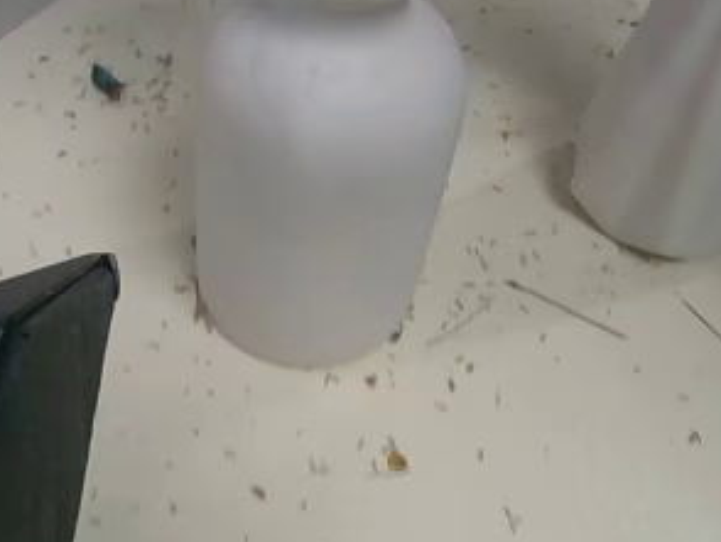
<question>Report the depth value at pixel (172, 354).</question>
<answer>Roughly 310 millimeters from the viewpoint.</answer>
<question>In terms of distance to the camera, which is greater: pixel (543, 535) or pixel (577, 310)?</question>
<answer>Pixel (577, 310), I'd say.</answer>
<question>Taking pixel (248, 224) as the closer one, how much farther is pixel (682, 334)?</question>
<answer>Approximately 60 millimeters.</answer>
